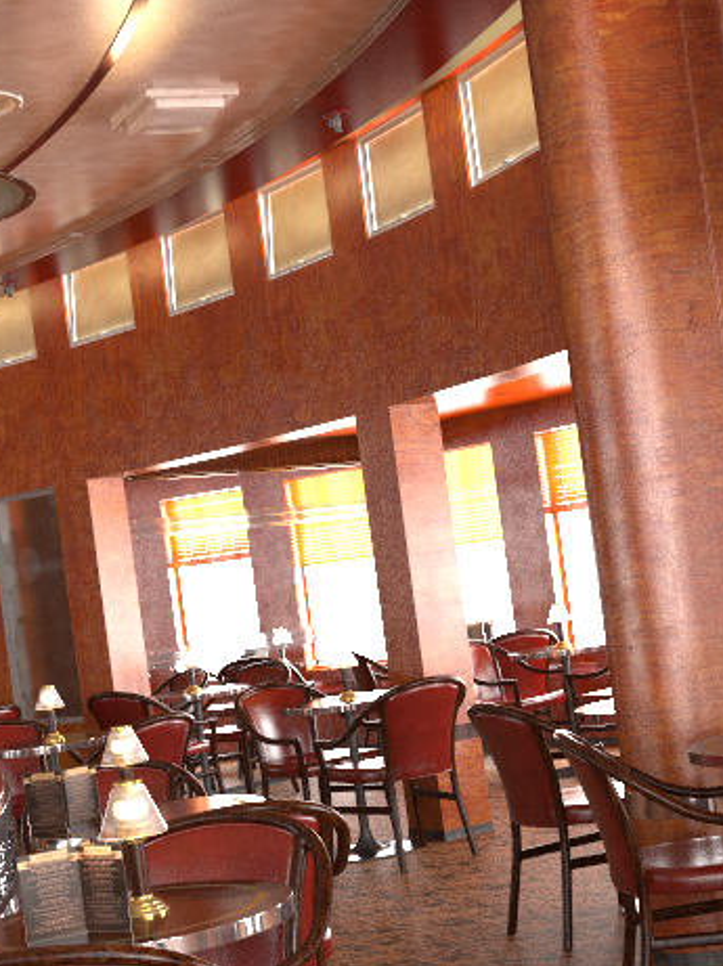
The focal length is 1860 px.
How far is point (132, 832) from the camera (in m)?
3.439
